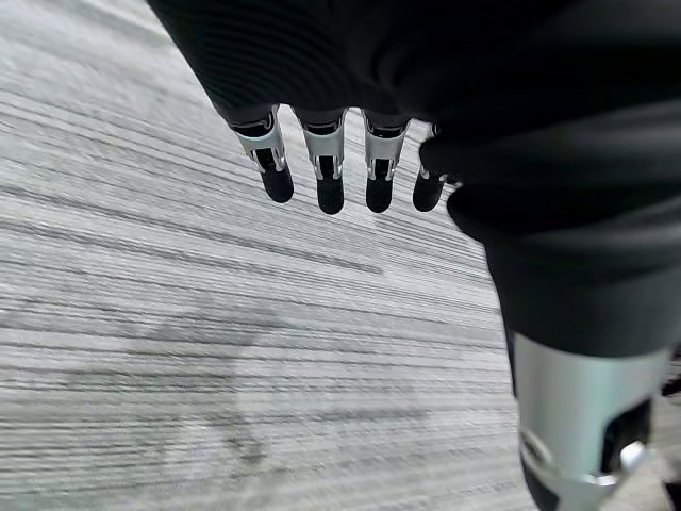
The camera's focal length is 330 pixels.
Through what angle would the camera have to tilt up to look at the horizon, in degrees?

45

